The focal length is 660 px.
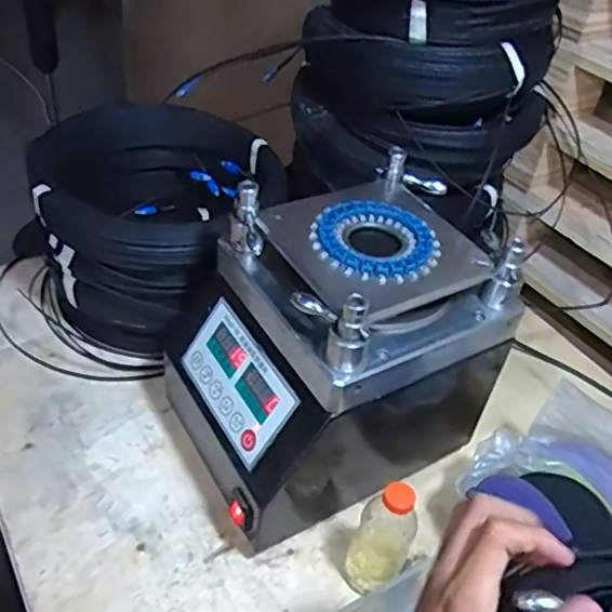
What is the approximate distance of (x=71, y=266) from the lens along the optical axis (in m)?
0.771

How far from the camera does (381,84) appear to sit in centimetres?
83.1

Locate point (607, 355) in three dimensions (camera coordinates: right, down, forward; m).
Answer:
(0.468, 0.076, 1.018)

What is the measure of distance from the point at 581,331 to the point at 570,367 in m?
0.167

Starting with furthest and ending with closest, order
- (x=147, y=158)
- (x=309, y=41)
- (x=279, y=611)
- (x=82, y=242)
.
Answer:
(x=147, y=158), (x=309, y=41), (x=82, y=242), (x=279, y=611)

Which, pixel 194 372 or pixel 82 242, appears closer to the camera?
pixel 194 372

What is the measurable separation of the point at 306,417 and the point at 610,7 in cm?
76.6

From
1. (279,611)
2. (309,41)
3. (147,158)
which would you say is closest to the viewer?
(279,611)

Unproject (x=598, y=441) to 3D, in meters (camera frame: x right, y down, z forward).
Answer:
(0.279, 0.129, 0.625)

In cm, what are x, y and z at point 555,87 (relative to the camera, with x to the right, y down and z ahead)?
(36.0, -31.6, 94.6)

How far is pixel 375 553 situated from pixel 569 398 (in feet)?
0.805

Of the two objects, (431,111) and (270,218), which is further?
(431,111)

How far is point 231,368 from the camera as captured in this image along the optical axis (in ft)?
2.091

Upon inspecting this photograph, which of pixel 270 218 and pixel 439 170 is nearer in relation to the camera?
pixel 270 218

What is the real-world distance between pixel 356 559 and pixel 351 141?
55.9 cm

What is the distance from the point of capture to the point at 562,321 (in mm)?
1043

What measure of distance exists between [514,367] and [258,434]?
43.3 cm

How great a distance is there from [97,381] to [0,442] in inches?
5.06

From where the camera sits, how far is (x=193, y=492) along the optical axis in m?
0.704

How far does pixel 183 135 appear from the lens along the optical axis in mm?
916

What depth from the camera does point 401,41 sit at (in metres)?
0.792

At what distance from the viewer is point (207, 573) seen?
63.8 centimetres

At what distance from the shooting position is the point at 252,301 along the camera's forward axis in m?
0.623
